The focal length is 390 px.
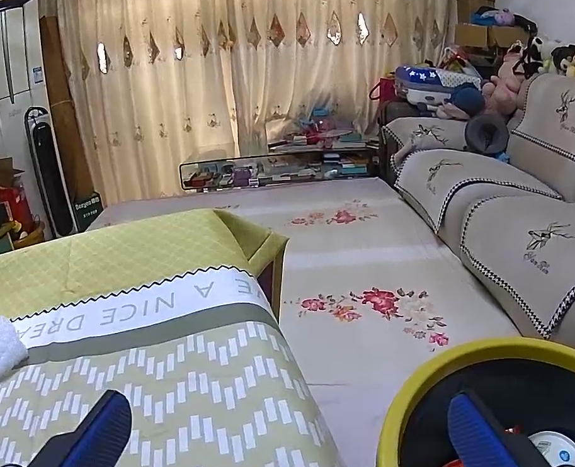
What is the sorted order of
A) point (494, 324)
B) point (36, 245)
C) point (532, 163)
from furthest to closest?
1. point (532, 163)
2. point (494, 324)
3. point (36, 245)

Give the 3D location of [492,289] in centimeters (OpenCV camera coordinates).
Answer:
(64.5, 16.0, 108.6)

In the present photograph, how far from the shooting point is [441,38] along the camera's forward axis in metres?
2.447

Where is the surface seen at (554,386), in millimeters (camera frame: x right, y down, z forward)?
(238, 126, 263)

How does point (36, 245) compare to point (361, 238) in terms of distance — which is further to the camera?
point (361, 238)

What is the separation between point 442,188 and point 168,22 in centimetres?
217.8

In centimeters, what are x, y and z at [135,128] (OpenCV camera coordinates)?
(-110.3, -79.7, 263.4)

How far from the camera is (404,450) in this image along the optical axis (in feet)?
0.830

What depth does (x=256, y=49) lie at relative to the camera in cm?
255.2

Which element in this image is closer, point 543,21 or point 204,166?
point 543,21

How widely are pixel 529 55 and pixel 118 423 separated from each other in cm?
247.5

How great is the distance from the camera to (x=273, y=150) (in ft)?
8.613

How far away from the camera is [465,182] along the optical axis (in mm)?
1385

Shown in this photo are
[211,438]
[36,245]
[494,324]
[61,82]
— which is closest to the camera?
[211,438]

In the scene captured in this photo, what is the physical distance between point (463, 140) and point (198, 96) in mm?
1834

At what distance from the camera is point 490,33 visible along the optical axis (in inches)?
74.63

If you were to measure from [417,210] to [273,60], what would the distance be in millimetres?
1557

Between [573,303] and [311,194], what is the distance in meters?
1.646

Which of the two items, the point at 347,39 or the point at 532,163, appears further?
the point at 347,39

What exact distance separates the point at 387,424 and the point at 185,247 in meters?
0.238

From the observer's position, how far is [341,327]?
109.0 centimetres

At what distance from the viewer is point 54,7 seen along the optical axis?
2157 mm

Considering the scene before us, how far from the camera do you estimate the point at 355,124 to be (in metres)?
2.722
